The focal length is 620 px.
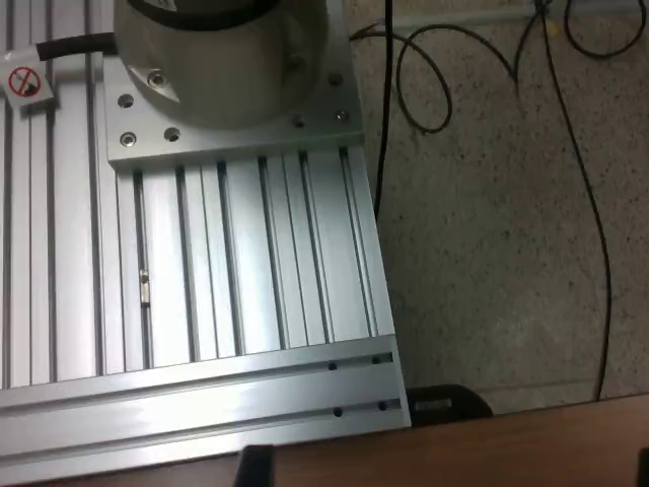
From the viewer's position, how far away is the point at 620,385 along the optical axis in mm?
1177

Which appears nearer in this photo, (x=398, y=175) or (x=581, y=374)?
(x=581, y=374)

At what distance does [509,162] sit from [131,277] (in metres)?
1.037

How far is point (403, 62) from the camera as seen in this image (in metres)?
1.363

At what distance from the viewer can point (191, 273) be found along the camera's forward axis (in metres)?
0.427

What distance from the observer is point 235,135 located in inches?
17.07

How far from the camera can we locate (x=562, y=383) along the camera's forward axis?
3.850 feet

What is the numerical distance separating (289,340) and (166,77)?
0.623 feet

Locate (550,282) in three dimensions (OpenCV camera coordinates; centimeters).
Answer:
(44.6, 7.3, 122.8)

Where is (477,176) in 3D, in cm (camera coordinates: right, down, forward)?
(31.9, -14.4, 128.9)

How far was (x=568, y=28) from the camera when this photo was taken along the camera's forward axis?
1.400m

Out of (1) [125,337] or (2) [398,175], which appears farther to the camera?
(2) [398,175]

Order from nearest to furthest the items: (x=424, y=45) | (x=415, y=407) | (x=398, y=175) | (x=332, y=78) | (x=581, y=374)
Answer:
(x=332, y=78) → (x=415, y=407) → (x=581, y=374) → (x=398, y=175) → (x=424, y=45)

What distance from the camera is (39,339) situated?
41.0 centimetres

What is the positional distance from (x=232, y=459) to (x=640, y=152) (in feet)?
3.895

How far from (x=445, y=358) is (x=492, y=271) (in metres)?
0.199

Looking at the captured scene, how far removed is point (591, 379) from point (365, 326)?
918 millimetres

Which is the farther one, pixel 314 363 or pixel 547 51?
pixel 547 51

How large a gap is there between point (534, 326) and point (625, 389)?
197 millimetres

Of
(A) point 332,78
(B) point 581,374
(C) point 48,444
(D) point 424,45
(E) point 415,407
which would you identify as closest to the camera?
(C) point 48,444

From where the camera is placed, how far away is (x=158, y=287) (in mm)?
420

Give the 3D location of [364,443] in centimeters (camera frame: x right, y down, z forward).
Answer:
(3.0, 14.4, 45.2)

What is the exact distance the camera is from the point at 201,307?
41.9 centimetres
